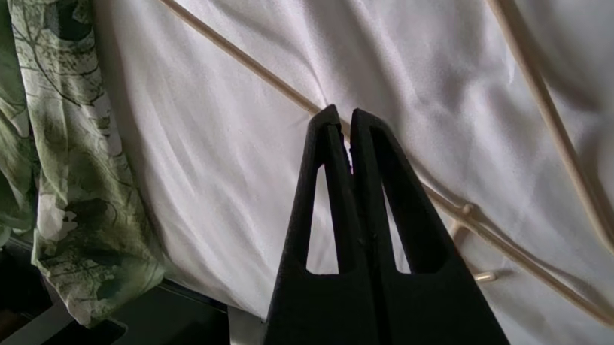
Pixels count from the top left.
I want to know how far the point at (x=512, y=325) is from the camera. Give it in centimeters. Use a full sentence.
Answer:
The range from the camera to the point at (x=512, y=325) is 21 cm.
What distance is there between the point at (x=250, y=206) and the point at (x=90, y=146)? Give it in centimeters. Use a full sentence.
Answer:
The straight-line distance between the point at (x=250, y=206) and the point at (x=90, y=146) is 11 cm.
The point at (x=146, y=76) is how far from the point at (x=567, y=338)? Give it in centimeters. Use a full sentence.
Answer:
Between the point at (x=567, y=338) and the point at (x=146, y=76), the distance is 22 cm.
Distance from the point at (x=512, y=325) to the point at (x=479, y=150)? Give it in centimeters. Use a full sentence.
Answer:
Going straight from the point at (x=479, y=150) to the point at (x=512, y=325) covers 9 cm.
How do the point at (x=479, y=150) and the point at (x=567, y=338) compare, which is closer to the camera? Use a full sentence.
Answer:
When the point at (x=479, y=150) and the point at (x=567, y=338) are compared by distance to the camera, the closer is the point at (x=479, y=150).
Estimate how far from the lens the point at (x=518, y=244) is. Give it in centimeters. Use a full sentence.
Answer:
The distance from the camera to the point at (x=518, y=244) comes out to 18 cm.
What's the distance to the point at (x=250, y=206) from the camera position? Give it in centimeters. Use a full sentence.
Answer:
The picture puts the point at (x=250, y=206) at a depth of 26 cm.
